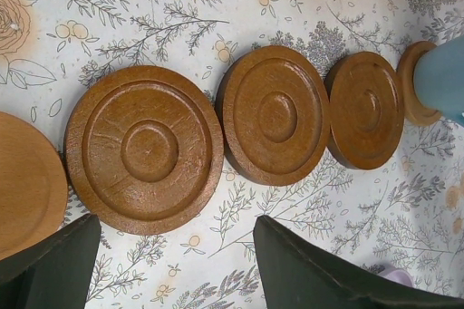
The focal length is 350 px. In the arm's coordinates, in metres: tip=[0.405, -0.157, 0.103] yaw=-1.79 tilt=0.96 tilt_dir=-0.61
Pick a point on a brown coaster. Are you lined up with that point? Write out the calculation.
Brown coaster: pixel (144, 134)
Where the gripper would land if lowered vertically: (115, 205)
Offset right in the image ≈ 0.020 m
Offset up in the image ≈ 0.045 m
Image right, in the arm's axes = (cos(yaw), sin(yaw)) = (cos(-1.79), sin(-1.79)) = (-0.217, -0.976)
Image up, in the arm's axes = (-sin(yaw), cos(yaw)) = (0.976, -0.217)
Move = offset right × image right + offset up × image up = 0.020 × (-0.217, -0.976) + 0.045 × (0.976, -0.217) = (0.040, -0.029) m
New position = tip + move = (0.405, -0.157) + (0.040, -0.029) = (0.445, -0.186) m
Length of the move = √(0.040² + (-0.029)²) = 0.049 m
Lined up (within 0.02 m)? 0.049 ≥ 0.02, so no
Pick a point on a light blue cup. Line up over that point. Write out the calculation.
Light blue cup: pixel (442, 72)
Where the gripper would land if lowered vertically: (115, 205)
Offset right in the image ≈ 0.307 m
Offset up in the image ≈ 0.115 m
Image right, in the arm's axes = (cos(yaw), sin(yaw)) = (cos(-1.79), sin(-1.79)) = (-0.217, -0.976)
Image up, in the arm's axes = (-sin(yaw), cos(yaw)) = (0.976, -0.217)
Move = offset right × image right + offset up × image up = 0.307 × (-0.217, -0.976) + 0.115 × (0.976, -0.217) = (0.046, -0.325) m
New position = tip + move = (0.405, -0.157) + (0.046, -0.325) = (0.451, -0.482) m
Length of the move = √(0.046² + (-0.325)²) = 0.328 m
Lined up before the move (within 0.02 m)? 0.328 ≥ 0.02, so no
